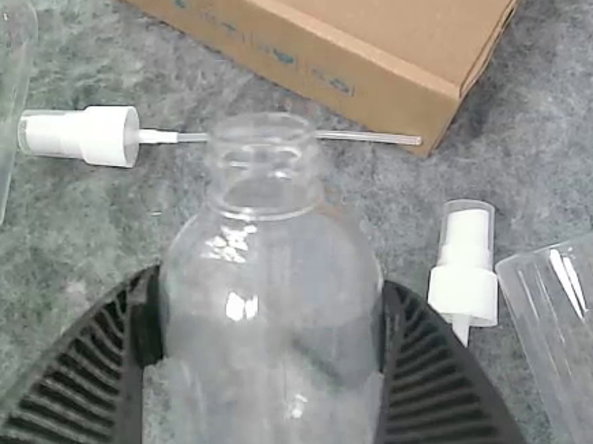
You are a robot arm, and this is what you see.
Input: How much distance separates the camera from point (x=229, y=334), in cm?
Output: Around 11 centimetres
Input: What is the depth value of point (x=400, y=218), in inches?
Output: Around 9 inches
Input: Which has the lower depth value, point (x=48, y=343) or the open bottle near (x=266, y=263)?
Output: The open bottle near (x=266, y=263)
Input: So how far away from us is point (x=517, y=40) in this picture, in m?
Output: Around 0.26 metres
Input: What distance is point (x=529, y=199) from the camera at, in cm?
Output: Around 24 centimetres
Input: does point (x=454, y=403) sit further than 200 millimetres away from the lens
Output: No
